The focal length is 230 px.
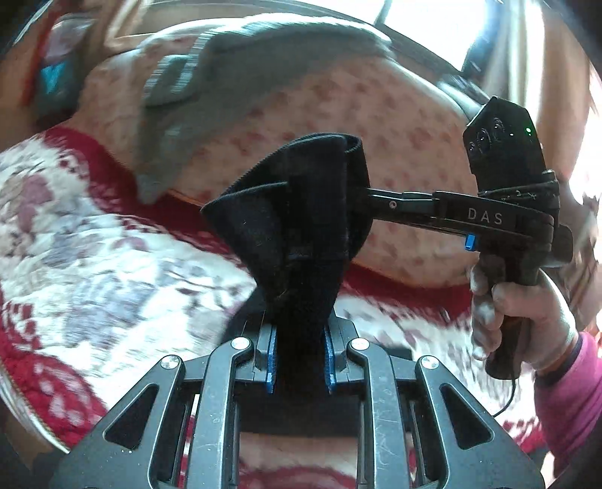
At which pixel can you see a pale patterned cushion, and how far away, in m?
(406, 143), 0.482 m

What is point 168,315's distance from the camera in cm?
24.5

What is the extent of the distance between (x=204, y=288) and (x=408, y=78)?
0.672 m

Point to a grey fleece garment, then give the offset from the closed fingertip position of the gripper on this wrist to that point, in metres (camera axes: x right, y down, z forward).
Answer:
(233, 75), offset (-0.142, -0.411, 0.264)

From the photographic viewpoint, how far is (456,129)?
46.7cm

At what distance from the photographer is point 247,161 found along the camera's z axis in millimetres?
460

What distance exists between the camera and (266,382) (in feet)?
0.225

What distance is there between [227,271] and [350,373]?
31.8 centimetres

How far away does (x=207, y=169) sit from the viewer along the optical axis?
1.473 feet

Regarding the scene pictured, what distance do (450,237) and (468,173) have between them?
20.0 cm

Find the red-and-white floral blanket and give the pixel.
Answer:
(94, 271)

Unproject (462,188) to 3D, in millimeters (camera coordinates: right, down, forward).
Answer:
(466, -166, 522)

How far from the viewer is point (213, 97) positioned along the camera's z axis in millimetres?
398

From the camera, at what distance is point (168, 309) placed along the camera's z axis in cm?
25.2

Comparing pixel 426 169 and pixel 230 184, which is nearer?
pixel 230 184

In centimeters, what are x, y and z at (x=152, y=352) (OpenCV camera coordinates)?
(-15.8, 11.6, 19.7)

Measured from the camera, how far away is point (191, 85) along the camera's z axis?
1.212ft

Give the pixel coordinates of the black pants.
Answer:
[297,233]

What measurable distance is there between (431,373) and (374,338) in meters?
0.293

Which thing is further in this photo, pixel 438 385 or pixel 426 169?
pixel 426 169

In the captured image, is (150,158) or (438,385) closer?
(438,385)
